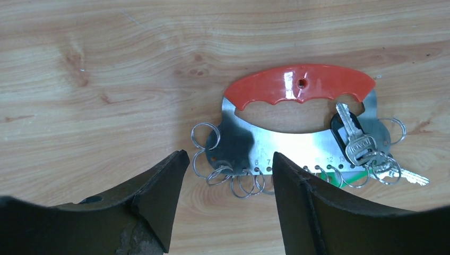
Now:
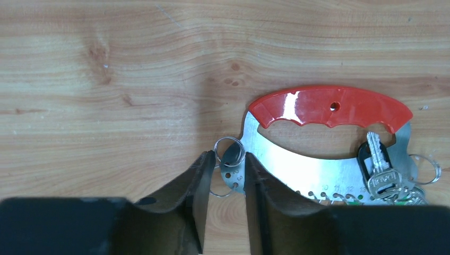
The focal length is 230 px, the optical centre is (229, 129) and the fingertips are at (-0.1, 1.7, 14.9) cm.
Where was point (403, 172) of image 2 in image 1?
[376, 137]
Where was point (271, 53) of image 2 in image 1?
[229, 42]
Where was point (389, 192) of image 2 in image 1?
[366, 157]
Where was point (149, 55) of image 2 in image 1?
[120, 56]
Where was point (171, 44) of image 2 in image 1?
[138, 44]
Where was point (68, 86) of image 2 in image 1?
[51, 91]
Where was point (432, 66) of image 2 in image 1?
[378, 38]
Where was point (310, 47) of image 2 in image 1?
[263, 33]
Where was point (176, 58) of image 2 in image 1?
[145, 56]
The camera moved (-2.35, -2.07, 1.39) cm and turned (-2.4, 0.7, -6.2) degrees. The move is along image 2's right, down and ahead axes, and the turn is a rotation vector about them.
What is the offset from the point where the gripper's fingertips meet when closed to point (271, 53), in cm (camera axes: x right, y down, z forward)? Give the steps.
Match in image 1: (229, 42)
Lens distortion: small
With the camera's turn undone = (229, 42) rotated by (2.4, -0.7, 6.2) degrees = (236, 31)
Disparity in x = 236 - 271 = -35 px
Pixels from centre = 236 - 229 = 7 px
Depth = (focal length × move right - pixels from centre × move ahead) / disparity = (230 × (-2.35) - 7 × 1.39) / (-35) = (-540.5 - 9.73) / (-35) = -550.23 / (-35) = 15.7 cm
Right of the camera = (x - centre x) × depth / focal length = (271 - 229) × 15.7 / 230 = 2.9 cm
Down from the camera = (y - centre y) × depth / focal length = (53 - 129) × 15.7 / 230 = -5.2 cm
Offset = (right, down, depth) - fingertips = (2.9, -5.2, 15.7) - (-0.1, 1.7, 14.9) = (3.0, -6.9, 0.8) cm
If I closed now, would that point be between the fingertips? no
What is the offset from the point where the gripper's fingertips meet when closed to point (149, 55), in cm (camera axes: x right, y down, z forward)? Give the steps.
Match in image 1: (120, 56)
Lens distortion: small
With the camera's turn undone = (120, 56) rotated by (2.4, -0.7, 6.2) degrees = (124, 33)
Disparity in x = 124 - 149 = -25 px
Pixels from centre = 124 - 229 = -105 px
Depth = (focal length × move right - pixels from centre × move ahead) / disparity = (230 × (-2.35) - (-105) × 1.39) / (-25) = (-540.5 - (-145.95)) / (-25) = -394.55 / (-25) = 15.8 cm
Right of the camera = (x - centre x) × depth / focal length = (149 - 229) × 15.8 / 230 = -5.5 cm
Down from the camera = (y - centre y) × depth / focal length = (55 - 129) × 15.8 / 230 = -5.1 cm
Offset = (right, down, depth) - fingertips = (-5.5, -5.1, 15.8) - (-0.1, 1.7, 14.9) = (-5.4, -6.8, 0.9) cm
If I closed now, would that point be between the fingertips? no
